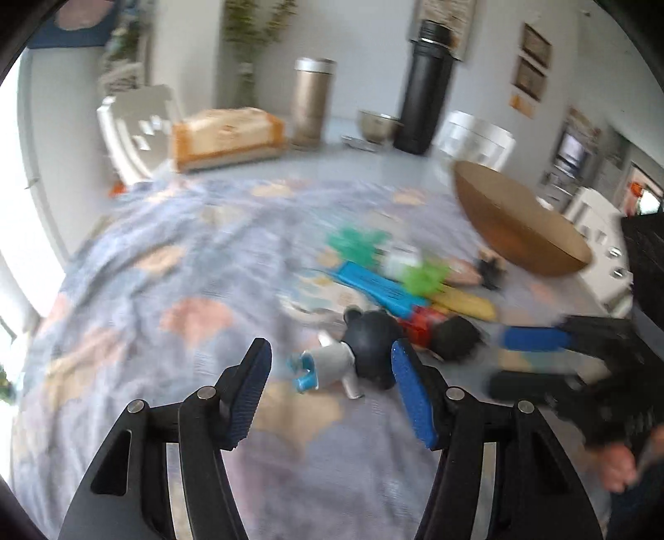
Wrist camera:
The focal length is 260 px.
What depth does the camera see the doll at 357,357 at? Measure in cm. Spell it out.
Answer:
Fourteen centimetres.
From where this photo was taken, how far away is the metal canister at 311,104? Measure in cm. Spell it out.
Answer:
Forty-one centimetres.
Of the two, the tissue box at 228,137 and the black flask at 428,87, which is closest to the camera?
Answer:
The tissue box.
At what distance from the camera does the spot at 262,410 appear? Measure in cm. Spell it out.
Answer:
Thirteen centimetres.
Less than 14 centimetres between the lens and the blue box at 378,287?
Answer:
No.
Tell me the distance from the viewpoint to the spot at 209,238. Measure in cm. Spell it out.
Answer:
Twenty-three centimetres.
